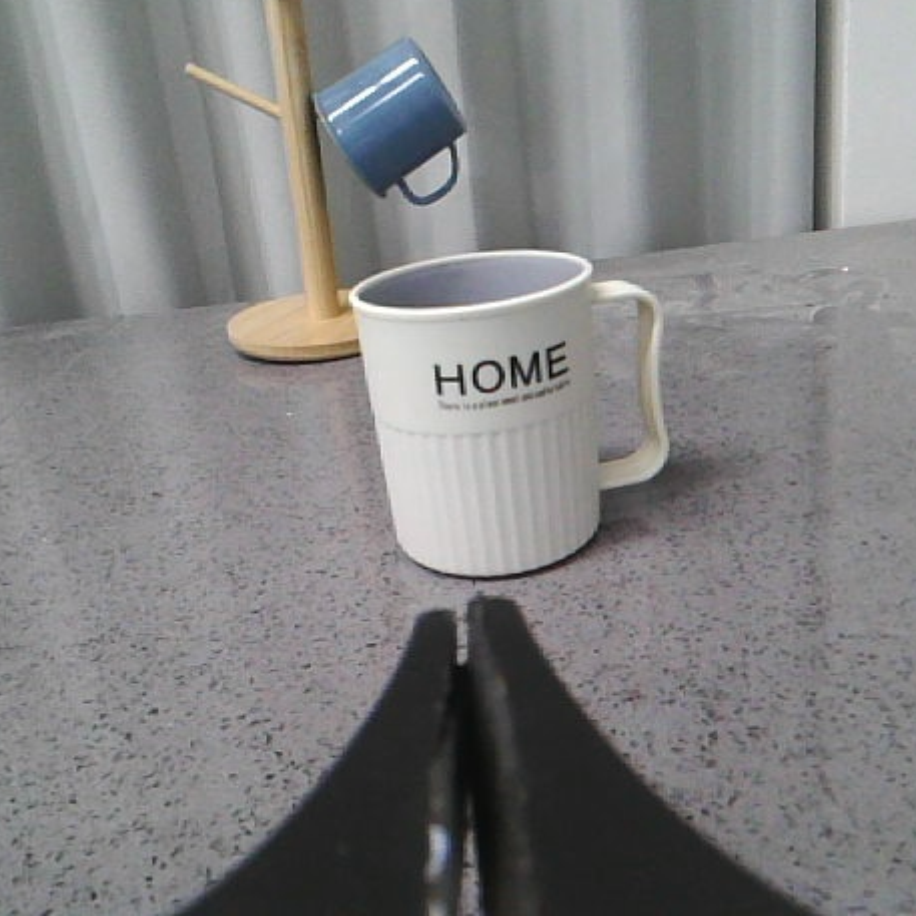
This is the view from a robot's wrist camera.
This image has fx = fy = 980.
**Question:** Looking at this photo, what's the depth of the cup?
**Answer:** approximately 312 mm

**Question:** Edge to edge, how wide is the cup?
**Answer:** approximately 104 mm

